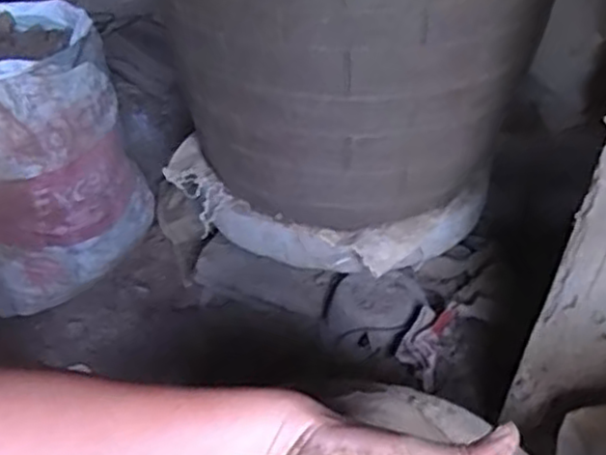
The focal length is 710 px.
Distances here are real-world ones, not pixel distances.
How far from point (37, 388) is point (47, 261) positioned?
0.76 m

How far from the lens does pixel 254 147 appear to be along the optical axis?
0.76 meters

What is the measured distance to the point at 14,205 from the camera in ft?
3.11

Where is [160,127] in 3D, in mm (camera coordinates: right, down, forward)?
(-272, -190, 1340)

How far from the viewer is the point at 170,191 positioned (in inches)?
44.96

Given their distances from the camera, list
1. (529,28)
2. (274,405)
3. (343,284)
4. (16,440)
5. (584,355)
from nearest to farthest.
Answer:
(16,440) < (274,405) < (584,355) < (529,28) < (343,284)

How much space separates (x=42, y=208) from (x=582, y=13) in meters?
0.83

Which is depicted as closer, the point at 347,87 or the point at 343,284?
the point at 347,87

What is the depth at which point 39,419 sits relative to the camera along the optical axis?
30.8 centimetres

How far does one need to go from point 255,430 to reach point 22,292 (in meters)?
0.83

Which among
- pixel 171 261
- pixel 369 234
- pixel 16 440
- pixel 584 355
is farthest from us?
pixel 171 261

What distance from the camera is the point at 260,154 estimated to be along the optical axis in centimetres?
75.6

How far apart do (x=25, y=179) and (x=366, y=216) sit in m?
0.47

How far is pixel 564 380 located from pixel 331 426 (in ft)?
1.24

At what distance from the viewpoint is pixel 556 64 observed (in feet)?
3.57

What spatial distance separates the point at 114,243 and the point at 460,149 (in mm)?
547

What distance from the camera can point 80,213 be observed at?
0.99 m

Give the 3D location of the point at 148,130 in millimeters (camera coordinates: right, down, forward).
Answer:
(-294, -184, 1329)

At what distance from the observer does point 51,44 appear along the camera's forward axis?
97.1 cm

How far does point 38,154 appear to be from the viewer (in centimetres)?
92.2

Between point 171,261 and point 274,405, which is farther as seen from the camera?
point 171,261

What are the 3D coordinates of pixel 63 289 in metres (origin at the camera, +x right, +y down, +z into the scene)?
(-0.368, 0.095, 1.070)

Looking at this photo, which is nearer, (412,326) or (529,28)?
(529,28)
